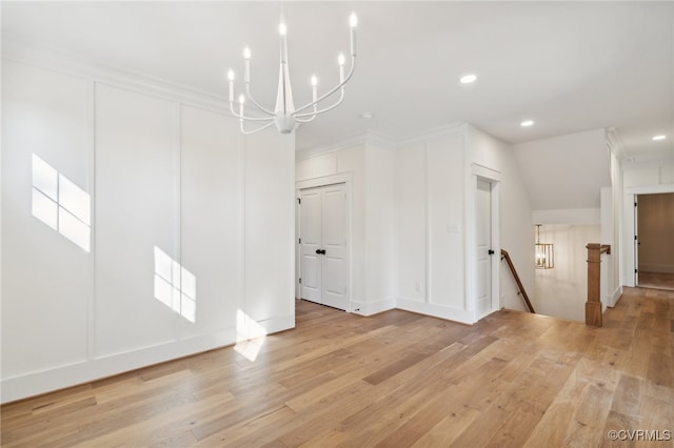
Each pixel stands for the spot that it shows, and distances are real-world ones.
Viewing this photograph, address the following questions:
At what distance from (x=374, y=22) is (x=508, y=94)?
1.96 m

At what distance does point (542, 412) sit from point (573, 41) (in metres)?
2.79

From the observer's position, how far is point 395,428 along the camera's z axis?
6.56 ft

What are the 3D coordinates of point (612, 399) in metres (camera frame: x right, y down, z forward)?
(2.07, 1.32, 2.30)

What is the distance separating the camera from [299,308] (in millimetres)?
5059

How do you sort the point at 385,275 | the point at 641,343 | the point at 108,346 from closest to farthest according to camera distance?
the point at 108,346 → the point at 641,343 → the point at 385,275

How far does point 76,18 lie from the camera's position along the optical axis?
6.99 feet

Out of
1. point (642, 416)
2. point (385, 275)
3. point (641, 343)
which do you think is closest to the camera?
point (642, 416)

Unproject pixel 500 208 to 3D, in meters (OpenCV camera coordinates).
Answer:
(2.69, -0.25, 5.02)

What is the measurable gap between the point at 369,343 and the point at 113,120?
3.41m

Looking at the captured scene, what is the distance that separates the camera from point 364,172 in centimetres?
464

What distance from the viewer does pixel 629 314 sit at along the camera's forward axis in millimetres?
4492

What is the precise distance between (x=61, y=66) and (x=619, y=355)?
19.0 ft

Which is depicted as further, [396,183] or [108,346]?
[396,183]

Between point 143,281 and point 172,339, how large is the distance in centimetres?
65

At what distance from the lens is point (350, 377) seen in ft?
8.84

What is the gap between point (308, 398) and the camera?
2355 mm

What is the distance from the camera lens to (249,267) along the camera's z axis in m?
3.61

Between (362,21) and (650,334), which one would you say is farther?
(650,334)

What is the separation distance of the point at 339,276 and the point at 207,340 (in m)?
2.29

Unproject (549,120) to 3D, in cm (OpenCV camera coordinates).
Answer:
(287, -140, 413)

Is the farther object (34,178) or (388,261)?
(388,261)

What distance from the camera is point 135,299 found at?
2.85 metres
